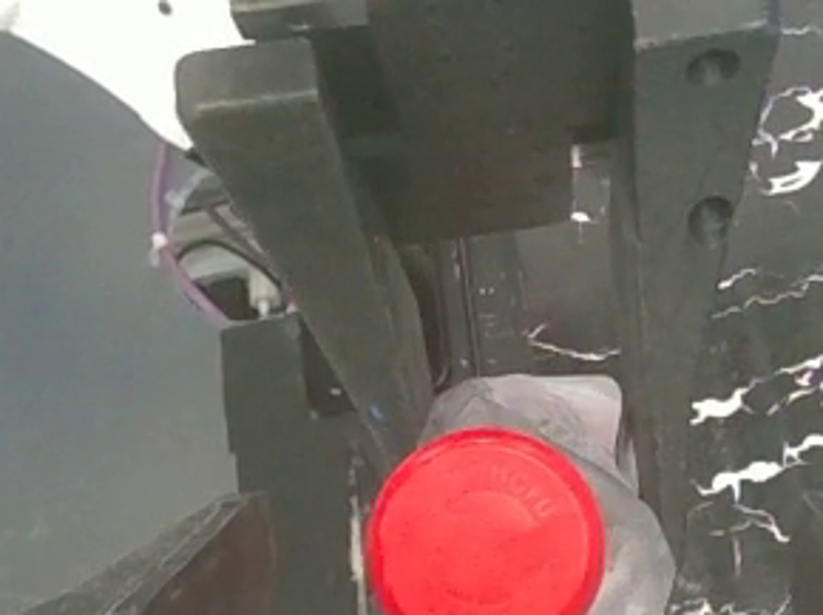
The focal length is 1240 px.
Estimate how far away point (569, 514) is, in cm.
15.7
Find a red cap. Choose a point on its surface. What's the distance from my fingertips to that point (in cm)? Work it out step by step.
Where the fingertips would meet: pixel (528, 510), depth: about 14.9 cm
Red cap: pixel (486, 537), depth: about 15.8 cm
Ahead = object depth - fingertip depth = 15.8 - 14.9 = 0.9 cm
Right of the fingertips: about -0.5 cm
Down from the fingertips: about 0.5 cm
Straight-line distance = sqrt(ahead^2 + right^2 + down^2) = sqrt(0.9^2 + (-0.5)^2 + 0.5^2) = 1.1 cm
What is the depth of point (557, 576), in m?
0.156
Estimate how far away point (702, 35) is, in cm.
18.0
